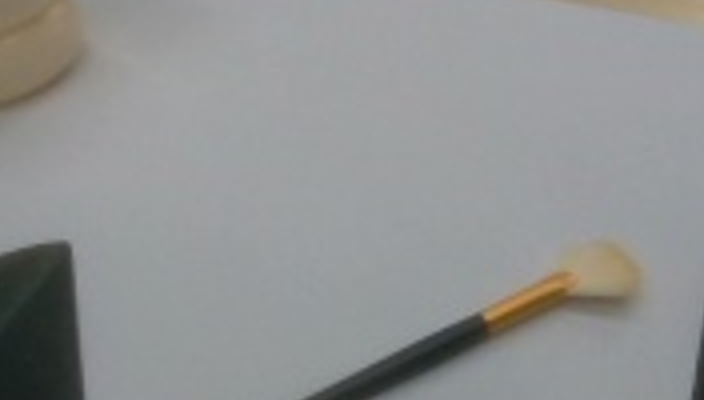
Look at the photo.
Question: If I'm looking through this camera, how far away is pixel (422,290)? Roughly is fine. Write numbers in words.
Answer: eleven inches

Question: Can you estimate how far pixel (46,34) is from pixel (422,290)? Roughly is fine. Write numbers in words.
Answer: nine inches

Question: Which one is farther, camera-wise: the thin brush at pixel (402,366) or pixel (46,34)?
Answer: pixel (46,34)

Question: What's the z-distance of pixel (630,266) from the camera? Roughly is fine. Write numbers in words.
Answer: eleven inches

